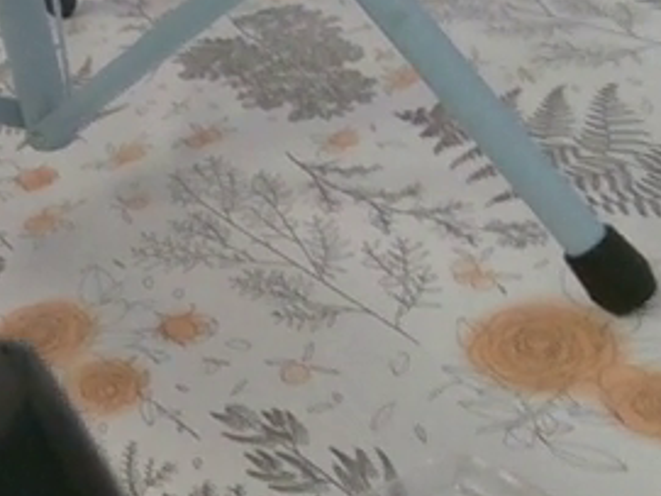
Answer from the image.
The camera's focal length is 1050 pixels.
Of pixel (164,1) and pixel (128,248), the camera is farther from pixel (164,1).
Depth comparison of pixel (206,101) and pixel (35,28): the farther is pixel (206,101).
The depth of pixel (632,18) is 53.8 centimeters.
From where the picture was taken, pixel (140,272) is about 40.5 centimeters away.
